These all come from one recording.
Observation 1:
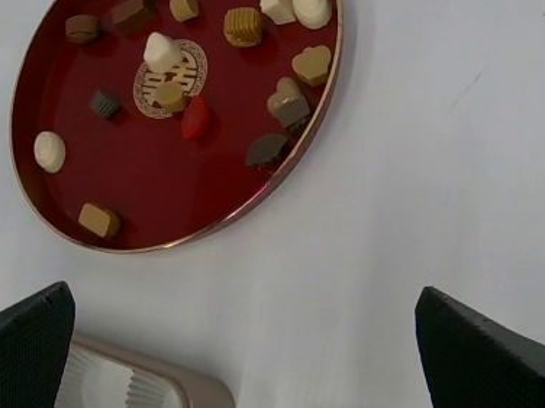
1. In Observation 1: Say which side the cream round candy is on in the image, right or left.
left
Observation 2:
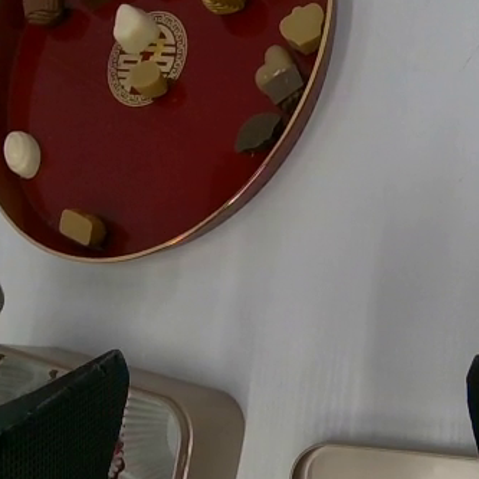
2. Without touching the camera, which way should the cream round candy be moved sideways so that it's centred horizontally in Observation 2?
right
